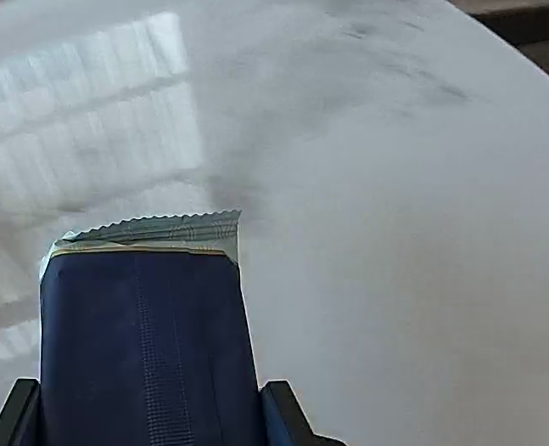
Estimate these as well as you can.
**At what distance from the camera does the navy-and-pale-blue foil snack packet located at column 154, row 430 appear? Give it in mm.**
97

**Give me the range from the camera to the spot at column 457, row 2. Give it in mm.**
1408

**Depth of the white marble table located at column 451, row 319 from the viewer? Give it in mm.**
173

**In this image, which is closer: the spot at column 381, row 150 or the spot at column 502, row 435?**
spot at column 502, row 435

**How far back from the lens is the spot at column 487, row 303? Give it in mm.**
178

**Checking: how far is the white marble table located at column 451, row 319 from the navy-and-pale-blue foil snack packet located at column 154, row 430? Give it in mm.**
116

